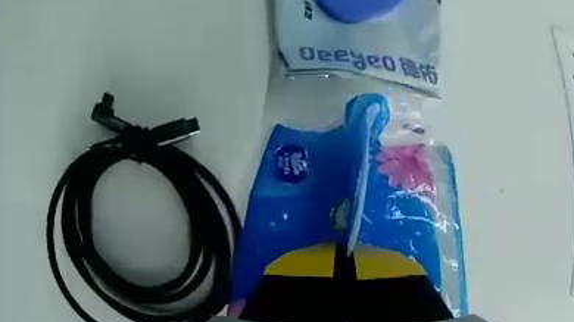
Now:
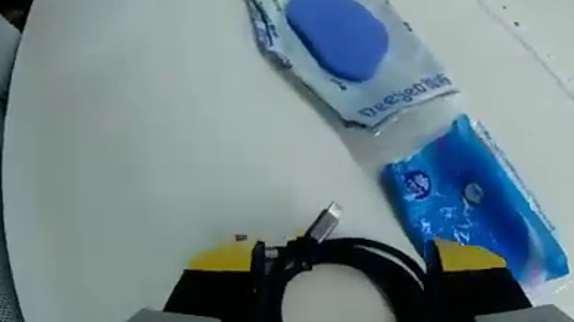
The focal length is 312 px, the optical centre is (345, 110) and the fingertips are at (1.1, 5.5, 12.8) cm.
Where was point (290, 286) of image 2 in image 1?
[114, 167]
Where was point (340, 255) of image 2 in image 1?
[173, 169]
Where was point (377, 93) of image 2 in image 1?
[336, 41]
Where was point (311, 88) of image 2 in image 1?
out of view
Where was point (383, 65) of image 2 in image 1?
[375, 19]
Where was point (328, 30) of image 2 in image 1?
out of view
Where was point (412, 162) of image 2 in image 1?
[304, 137]
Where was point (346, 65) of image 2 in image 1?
out of view
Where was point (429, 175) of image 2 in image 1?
[310, 162]
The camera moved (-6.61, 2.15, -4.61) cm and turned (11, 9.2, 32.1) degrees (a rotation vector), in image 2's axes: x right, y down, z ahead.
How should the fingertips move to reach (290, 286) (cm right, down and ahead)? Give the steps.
In image 1: (114, 167)
Lens distortion: too large to triangulate
Estimated depth ≈ 14.9 cm
Right of the camera ≈ -3.0 cm
Down from the camera ≈ 9.7 cm
Offset = (right, down, depth) - fingertips = (-3.0, 9.7, 14.9) - (1.1, 5.5, 12.8) = (-4.1, 4.2, 2.1) cm
Between the fingers? no
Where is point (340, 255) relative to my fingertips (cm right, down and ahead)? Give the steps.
In image 1: (173, 169)
Lens distortion: too large to triangulate
Estimated depth ≈ 15.6 cm
Right of the camera ≈ -0.3 cm
Down from the camera ≈ 7.9 cm
Offset = (right, down, depth) - fingertips = (-0.3, 7.9, 15.6) - (1.1, 5.5, 12.8) = (-1.4, 2.4, 2.8) cm
Between the fingers? no
